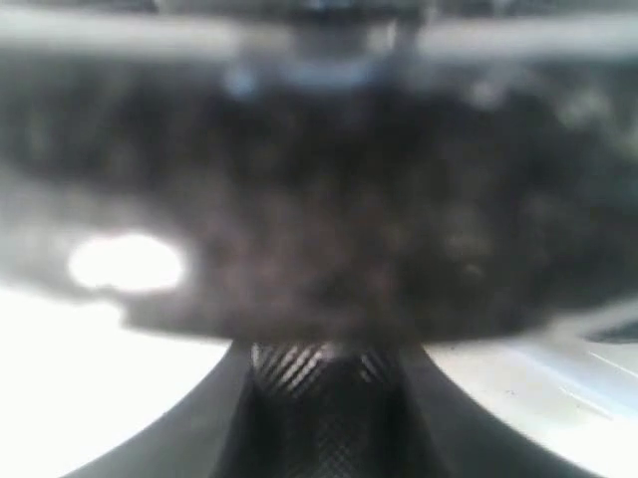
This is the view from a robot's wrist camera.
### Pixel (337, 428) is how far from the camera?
Close to 8.4 centimeters.

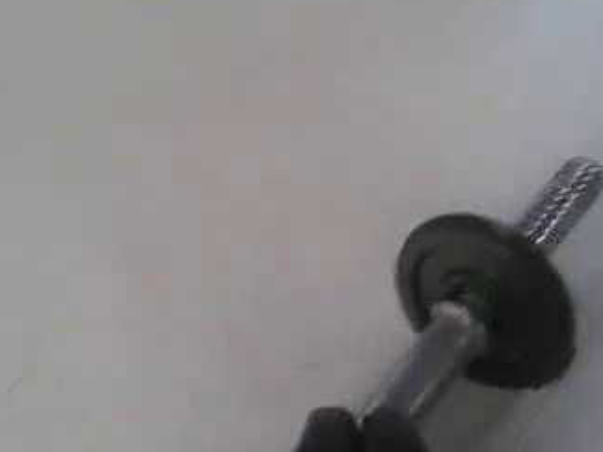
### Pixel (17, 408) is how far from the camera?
Close to 44.3 centimeters.

